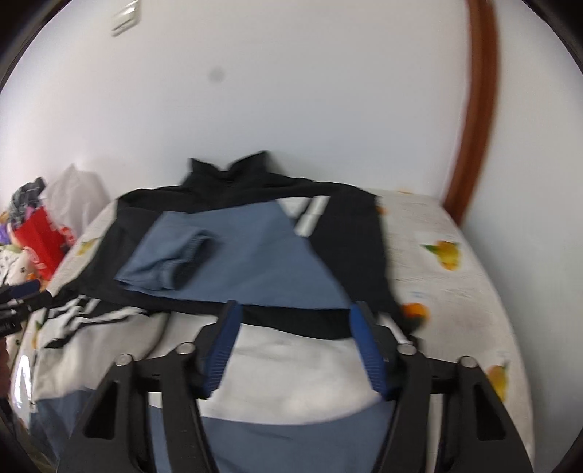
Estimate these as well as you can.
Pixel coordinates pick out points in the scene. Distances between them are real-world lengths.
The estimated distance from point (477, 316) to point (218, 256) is 40.1 cm.
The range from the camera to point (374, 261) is 29.6 cm.
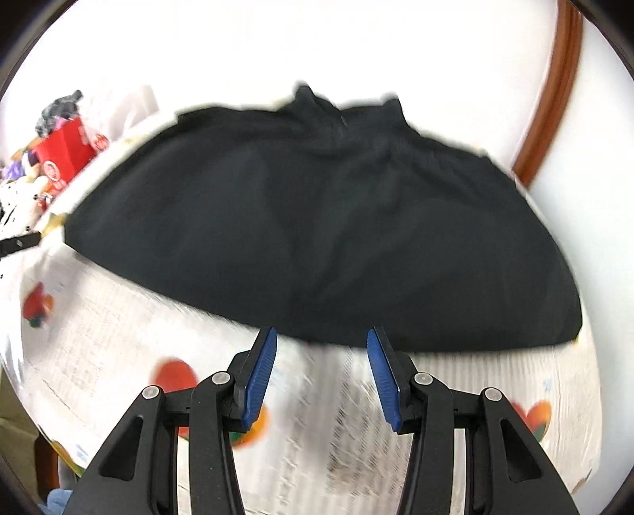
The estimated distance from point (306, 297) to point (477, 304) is 16.4 cm.
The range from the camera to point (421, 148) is 36.7 cm.
